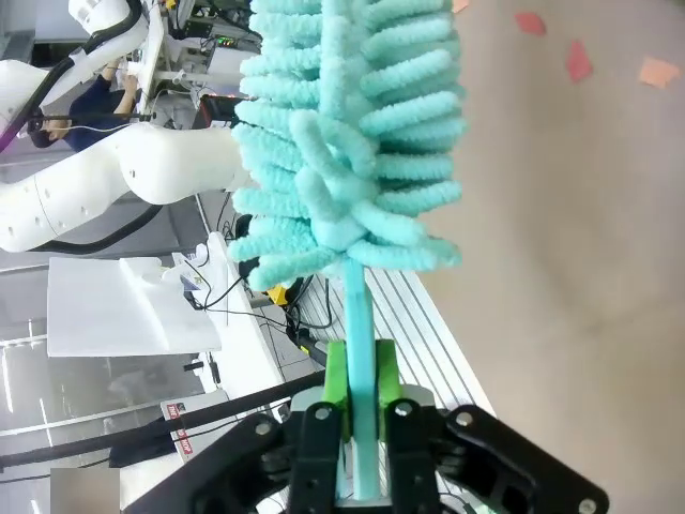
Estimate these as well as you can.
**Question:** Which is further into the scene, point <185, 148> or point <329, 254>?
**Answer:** point <185, 148>

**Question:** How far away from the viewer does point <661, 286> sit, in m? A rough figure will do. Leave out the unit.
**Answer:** 0.23

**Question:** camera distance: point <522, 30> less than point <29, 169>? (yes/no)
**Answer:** yes

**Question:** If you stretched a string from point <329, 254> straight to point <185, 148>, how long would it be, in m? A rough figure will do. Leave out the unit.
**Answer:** 0.49

